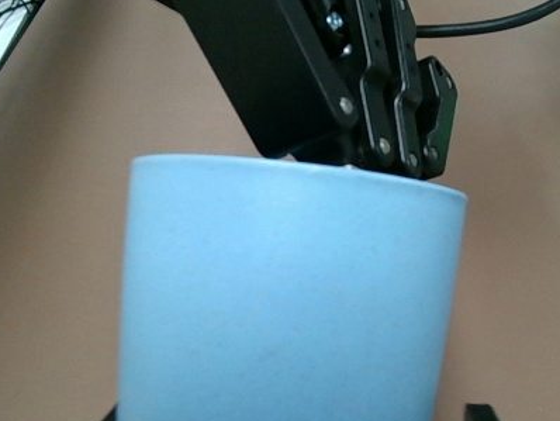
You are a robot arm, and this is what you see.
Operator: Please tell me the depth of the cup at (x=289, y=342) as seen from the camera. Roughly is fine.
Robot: about 4 inches
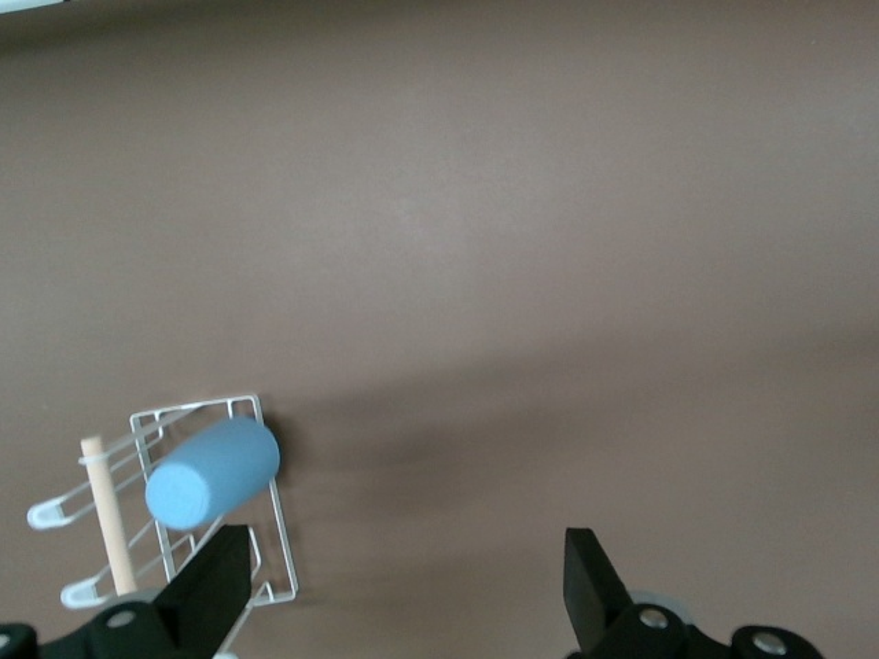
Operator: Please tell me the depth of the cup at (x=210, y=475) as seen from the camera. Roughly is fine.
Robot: about 17 inches
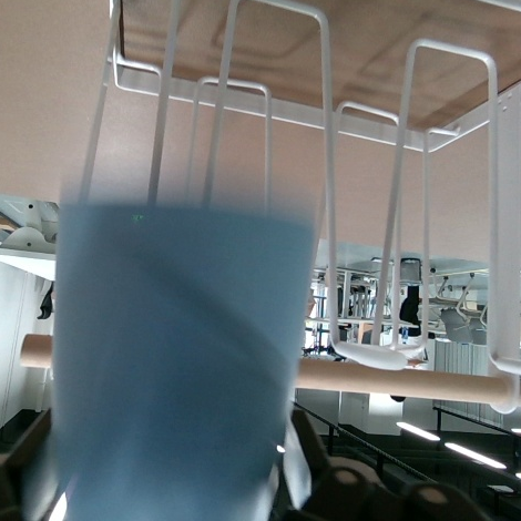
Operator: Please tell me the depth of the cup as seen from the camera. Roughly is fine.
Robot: about 4 inches
